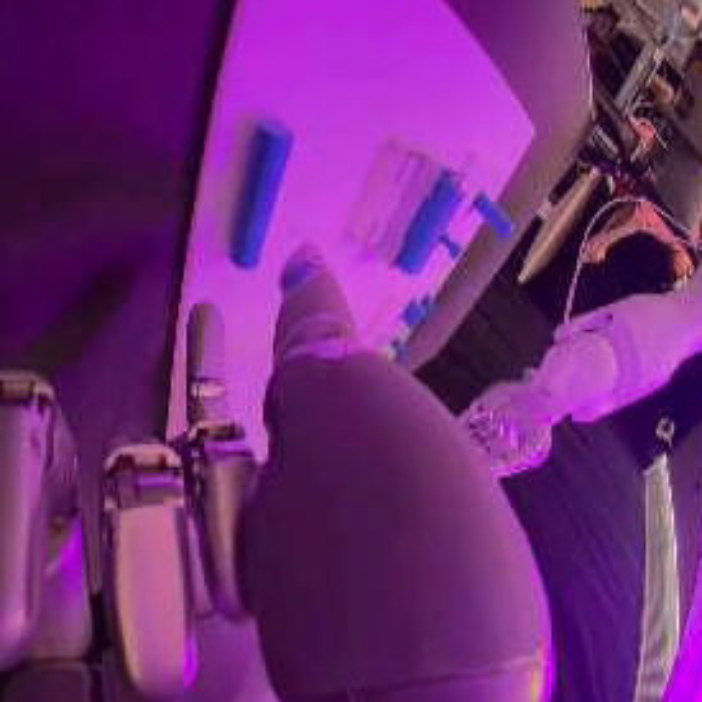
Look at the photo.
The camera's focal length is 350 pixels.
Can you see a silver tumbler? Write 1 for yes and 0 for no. 0
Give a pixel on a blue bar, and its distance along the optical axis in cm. (264, 190), 12.0 cm
